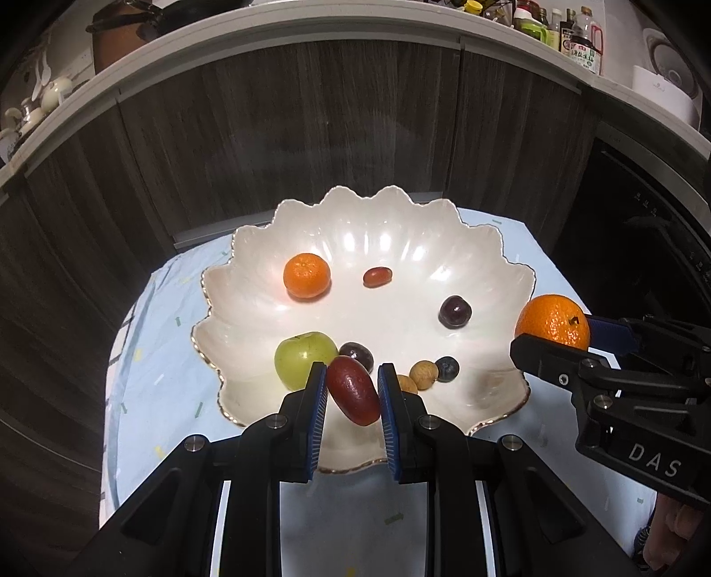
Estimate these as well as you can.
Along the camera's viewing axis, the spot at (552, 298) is 11 cm out.
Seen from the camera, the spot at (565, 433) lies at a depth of 17 cm.
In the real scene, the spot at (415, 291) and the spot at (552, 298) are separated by 17 cm, point to point.
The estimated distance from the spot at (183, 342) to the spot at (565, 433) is 38 cm.
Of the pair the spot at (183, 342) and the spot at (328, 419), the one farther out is the spot at (183, 342).
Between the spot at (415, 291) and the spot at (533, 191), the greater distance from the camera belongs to the spot at (533, 191).
